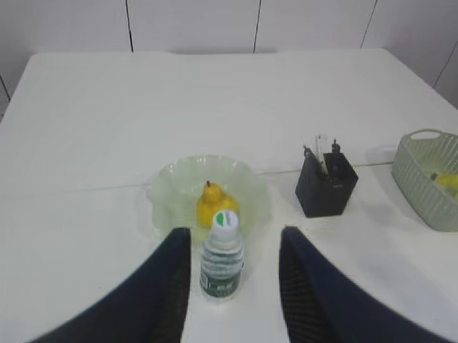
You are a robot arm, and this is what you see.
Operator: How wide do my fingers need to spread to hold the bottle seen at (x=222, y=264) in millimeters?
Robot: 54 millimeters.
Operator: Given the pen holder seen at (x=323, y=193) and the bottle seen at (x=222, y=264), return the one closer to the camera.
Robot: The bottle.
Operator: What's the actual width across the pen holder seen at (x=323, y=193) in millimeters?
Robot: 100 millimeters.
